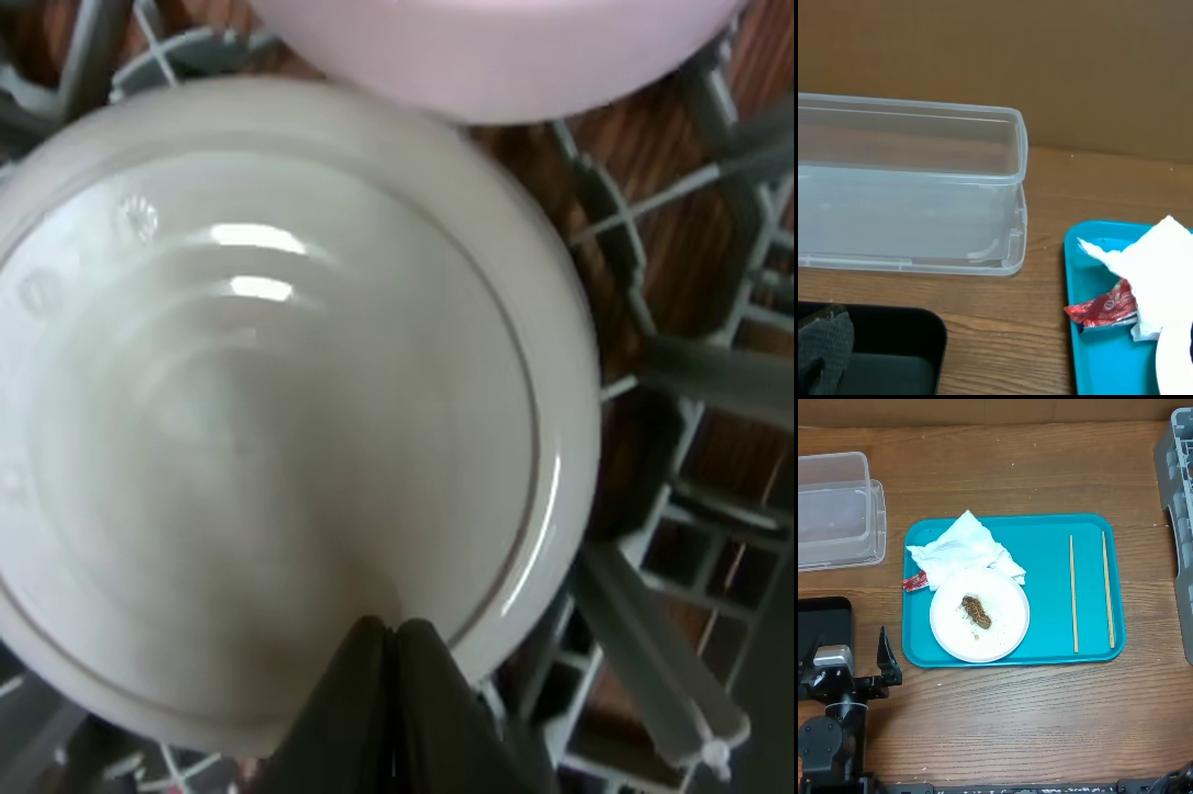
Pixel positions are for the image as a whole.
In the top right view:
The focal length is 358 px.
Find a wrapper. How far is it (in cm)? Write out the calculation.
Pixel: (1105, 307)
Endpoints: (1078, 326), (1133, 297)
Size in the image = √((1133 - 1078)² + (326 - 297)²) = 62 px
Actual size ≈ 5.1 cm
Depth = focal length · actual size / size in the image = 358 · 5.1 / 62 = 29.4 cm
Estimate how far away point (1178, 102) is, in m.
0.567
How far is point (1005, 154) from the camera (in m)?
0.451
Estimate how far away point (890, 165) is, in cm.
47.7
